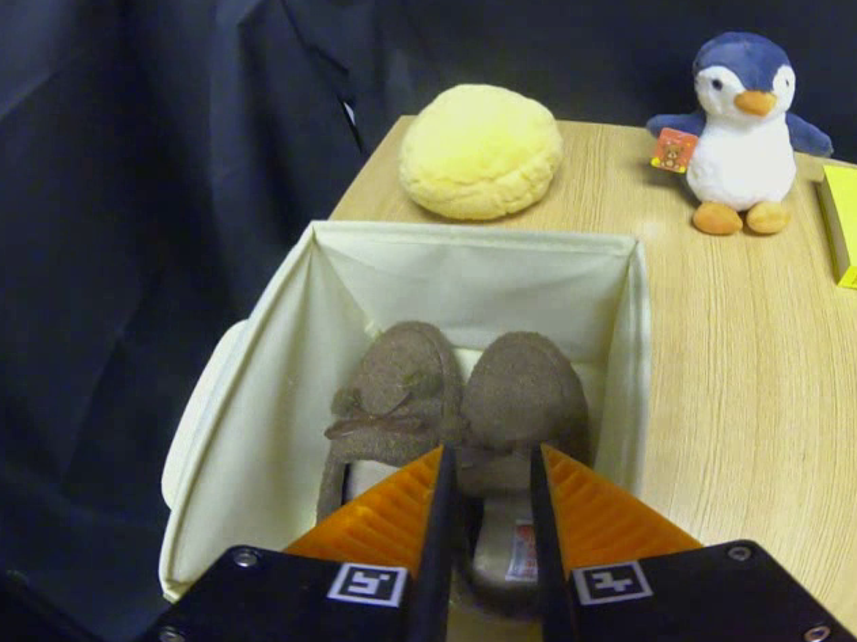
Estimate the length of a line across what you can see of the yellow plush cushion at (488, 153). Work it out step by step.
True span ≈ 16.1 cm
Edges: (398, 153), (562, 153)
Apparent span = 562 - 398 = 164 px
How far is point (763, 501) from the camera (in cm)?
25.0
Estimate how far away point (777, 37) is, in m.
0.427
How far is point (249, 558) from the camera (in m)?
0.063
